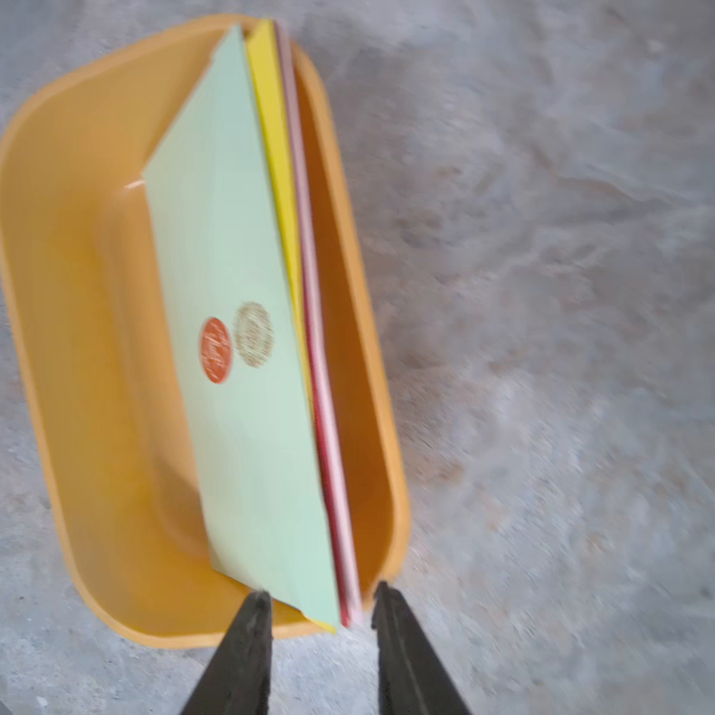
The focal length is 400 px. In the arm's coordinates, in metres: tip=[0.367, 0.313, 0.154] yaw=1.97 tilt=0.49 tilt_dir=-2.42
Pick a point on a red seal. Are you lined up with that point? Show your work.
Red seal: pixel (213, 336)
Going straight down, the gripper lands at: (347, 528)
Error right in the picture ≈ -0.069 m
Error up in the picture ≈ 0.069 m
Picture right, in the arm's axes = (cos(yaw), sin(yaw)) = (cos(1.97), sin(1.97)) = (-0.389, 0.921)
Picture up, in the arm's axes = (-sin(yaw), cos(yaw)) = (-0.921, -0.389)
Move = error right · picture right + error up · picture up = -0.069 · (-0.389, 0.921) + 0.069 · (-0.921, -0.389) = (-0.037, -0.090) m
New position = tip + move = (0.367, 0.313) + (-0.037, -0.090) = (0.330, 0.223) m
Length of the move = √((-0.037)² + (-0.090)²) = 0.097 m
Lined up (within 0.02 m)? 0.097 ≥ 0.02, so no
